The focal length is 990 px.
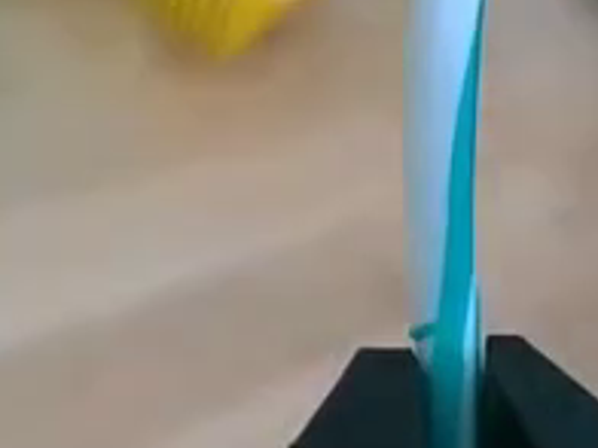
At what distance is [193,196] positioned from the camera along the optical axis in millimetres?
378

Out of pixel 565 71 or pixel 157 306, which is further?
pixel 565 71

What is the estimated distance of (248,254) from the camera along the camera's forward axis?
37.1cm

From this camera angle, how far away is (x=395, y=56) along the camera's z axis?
18.92 inches

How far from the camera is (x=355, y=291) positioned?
38.0 centimetres

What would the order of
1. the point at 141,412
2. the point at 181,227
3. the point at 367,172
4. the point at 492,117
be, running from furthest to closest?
the point at 492,117 → the point at 367,172 → the point at 181,227 → the point at 141,412

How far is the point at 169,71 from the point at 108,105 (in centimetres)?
3.6

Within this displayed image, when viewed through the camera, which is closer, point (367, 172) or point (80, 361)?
point (80, 361)

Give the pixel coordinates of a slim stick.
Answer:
(453, 99)

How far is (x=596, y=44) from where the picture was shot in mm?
565

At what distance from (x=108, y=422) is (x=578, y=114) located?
314 millimetres

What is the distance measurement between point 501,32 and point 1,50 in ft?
0.90

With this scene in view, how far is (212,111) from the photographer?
0.41 metres

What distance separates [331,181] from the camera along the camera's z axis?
1.352 feet

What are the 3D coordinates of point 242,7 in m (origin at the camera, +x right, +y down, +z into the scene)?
(-0.022, -0.086, 0.394)

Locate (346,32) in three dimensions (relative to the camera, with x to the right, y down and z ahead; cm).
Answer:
(2.3, -9.3, 47.8)

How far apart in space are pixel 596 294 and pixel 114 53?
0.23 m

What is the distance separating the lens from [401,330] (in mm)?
377
